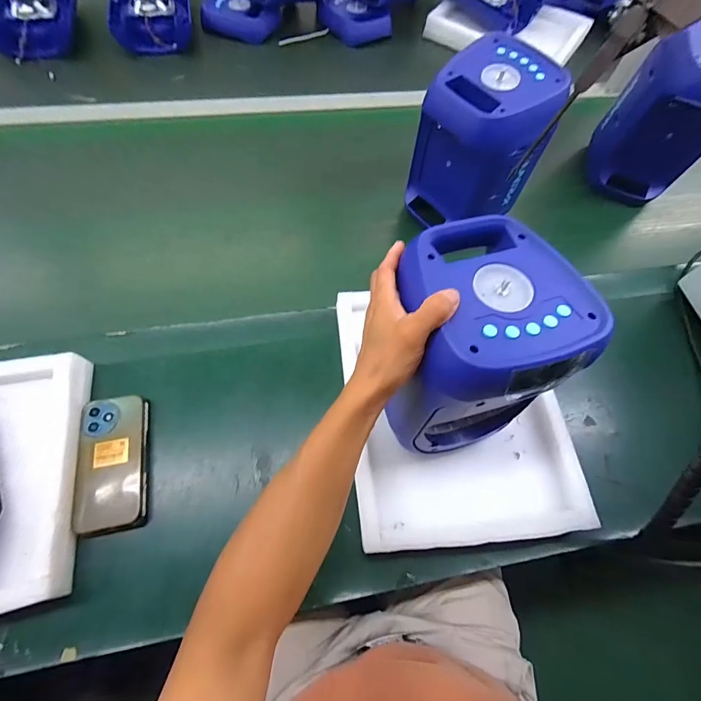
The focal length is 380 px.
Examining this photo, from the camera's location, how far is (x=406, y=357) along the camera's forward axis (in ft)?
1.012

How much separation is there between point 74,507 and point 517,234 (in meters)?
0.580

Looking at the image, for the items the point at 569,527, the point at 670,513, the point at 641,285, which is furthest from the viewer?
the point at 641,285

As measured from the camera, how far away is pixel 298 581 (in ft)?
0.993

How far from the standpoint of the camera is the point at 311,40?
1.010 meters

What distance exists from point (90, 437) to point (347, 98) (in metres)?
0.870

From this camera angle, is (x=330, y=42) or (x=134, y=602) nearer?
(x=134, y=602)

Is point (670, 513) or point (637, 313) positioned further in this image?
point (637, 313)

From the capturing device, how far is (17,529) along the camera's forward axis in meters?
0.415

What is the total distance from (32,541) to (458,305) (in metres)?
0.504

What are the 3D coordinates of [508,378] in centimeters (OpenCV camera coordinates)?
(12.2, 2.2, 29.1)

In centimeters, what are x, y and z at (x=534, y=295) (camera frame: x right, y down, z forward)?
(16.1, -4.8, 32.8)

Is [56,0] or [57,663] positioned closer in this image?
[57,663]

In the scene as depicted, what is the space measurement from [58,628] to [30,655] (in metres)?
0.032

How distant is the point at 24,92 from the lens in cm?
84.6

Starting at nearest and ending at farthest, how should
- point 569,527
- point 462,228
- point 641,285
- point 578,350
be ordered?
point 578,350 → point 462,228 → point 569,527 → point 641,285

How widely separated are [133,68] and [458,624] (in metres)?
1.397

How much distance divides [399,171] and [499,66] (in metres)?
0.377

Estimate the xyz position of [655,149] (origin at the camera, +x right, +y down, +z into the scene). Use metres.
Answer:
(0.572, -0.376, 0.704)

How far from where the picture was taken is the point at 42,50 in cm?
86.2

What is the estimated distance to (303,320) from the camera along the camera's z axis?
58.6cm

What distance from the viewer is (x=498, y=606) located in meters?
0.520

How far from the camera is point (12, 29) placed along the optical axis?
831 mm
